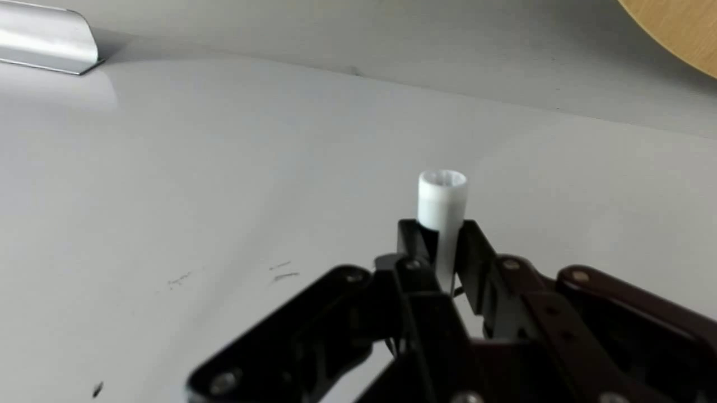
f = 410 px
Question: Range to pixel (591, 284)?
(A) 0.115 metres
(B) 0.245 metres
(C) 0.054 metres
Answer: A

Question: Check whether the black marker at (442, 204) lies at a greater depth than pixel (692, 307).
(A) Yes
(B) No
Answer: B

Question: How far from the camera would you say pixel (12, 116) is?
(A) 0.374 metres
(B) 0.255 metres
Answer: A

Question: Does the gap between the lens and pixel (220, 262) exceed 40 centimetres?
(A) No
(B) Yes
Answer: A

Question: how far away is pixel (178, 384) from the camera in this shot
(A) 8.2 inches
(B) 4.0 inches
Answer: A

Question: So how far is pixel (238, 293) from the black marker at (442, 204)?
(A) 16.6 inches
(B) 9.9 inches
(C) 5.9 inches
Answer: C

